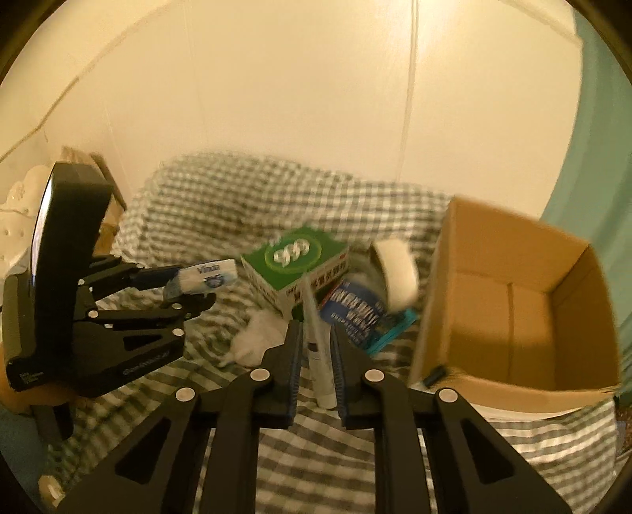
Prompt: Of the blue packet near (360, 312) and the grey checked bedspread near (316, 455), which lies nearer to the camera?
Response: The grey checked bedspread.

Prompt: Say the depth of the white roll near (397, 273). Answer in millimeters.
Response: Roughly 210 mm.

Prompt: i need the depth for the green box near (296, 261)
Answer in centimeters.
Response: Roughly 23.7 cm.

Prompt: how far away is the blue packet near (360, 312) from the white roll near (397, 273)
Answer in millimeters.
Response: Roughly 49 mm.

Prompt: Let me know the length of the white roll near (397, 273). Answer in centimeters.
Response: Roughly 6.7 cm.

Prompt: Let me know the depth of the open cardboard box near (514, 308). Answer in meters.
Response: Roughly 0.212 m.

